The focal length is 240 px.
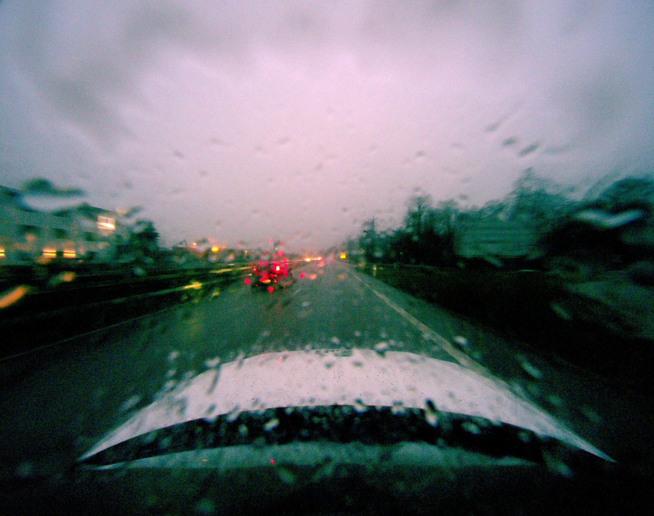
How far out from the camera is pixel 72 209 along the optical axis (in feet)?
112

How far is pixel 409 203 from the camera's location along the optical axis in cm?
1053

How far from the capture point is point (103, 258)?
1534 inches

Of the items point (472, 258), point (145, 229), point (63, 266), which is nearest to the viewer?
point (472, 258)

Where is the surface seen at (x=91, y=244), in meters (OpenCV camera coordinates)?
(-36.33, -1.75, 37.00)

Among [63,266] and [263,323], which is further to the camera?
[63,266]

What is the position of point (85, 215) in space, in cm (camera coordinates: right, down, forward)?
(-3620, -604, 3598)

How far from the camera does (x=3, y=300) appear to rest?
5.22 meters

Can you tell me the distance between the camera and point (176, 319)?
21.0 ft

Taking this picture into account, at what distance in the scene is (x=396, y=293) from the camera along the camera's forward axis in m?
10.7

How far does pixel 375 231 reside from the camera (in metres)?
32.8

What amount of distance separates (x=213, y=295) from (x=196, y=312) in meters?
3.94

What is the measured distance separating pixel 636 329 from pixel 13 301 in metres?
10.8

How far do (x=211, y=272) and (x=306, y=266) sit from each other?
2131 inches

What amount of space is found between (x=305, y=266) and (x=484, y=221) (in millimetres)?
59452

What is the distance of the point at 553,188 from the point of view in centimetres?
901

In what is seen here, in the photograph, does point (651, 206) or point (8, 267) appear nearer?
point (651, 206)

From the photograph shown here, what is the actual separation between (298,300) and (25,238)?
40233 mm

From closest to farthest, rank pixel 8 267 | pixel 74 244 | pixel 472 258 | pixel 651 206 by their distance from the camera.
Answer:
1. pixel 651 206
2. pixel 472 258
3. pixel 8 267
4. pixel 74 244

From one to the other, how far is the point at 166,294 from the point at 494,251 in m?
13.4

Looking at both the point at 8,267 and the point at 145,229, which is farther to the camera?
the point at 145,229

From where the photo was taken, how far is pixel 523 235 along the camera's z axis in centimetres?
947

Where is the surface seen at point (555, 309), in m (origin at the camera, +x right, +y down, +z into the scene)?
(3.22, 0.75, 3.51)
